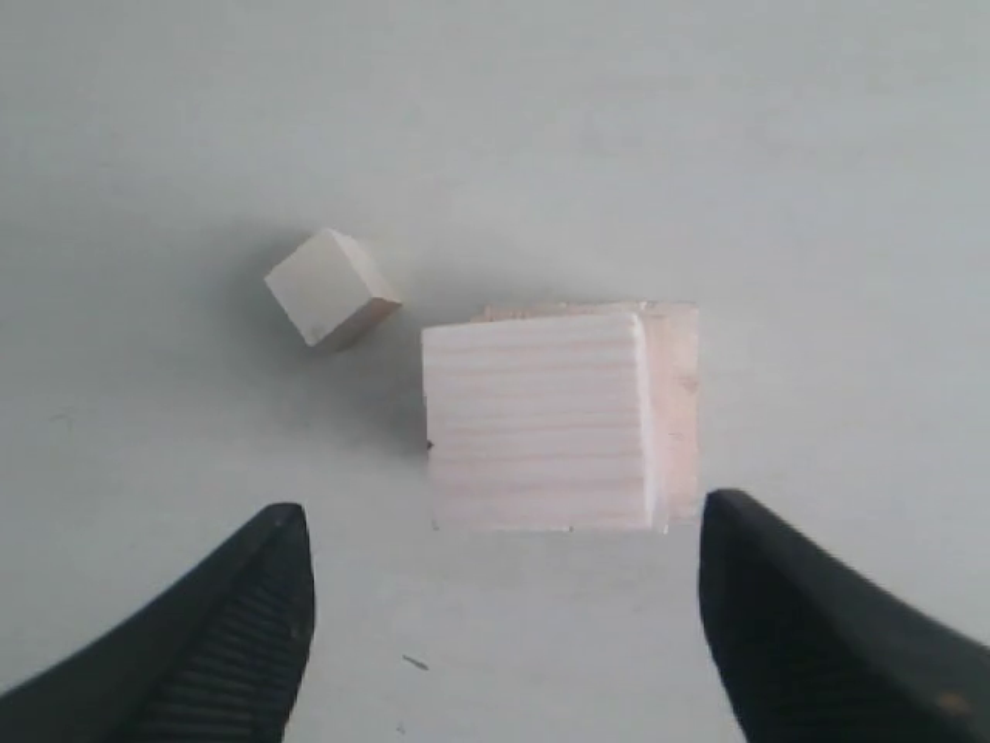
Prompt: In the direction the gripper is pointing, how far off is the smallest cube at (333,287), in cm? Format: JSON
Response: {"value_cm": 23.6}

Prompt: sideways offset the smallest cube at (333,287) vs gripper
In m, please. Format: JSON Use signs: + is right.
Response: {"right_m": -0.072}

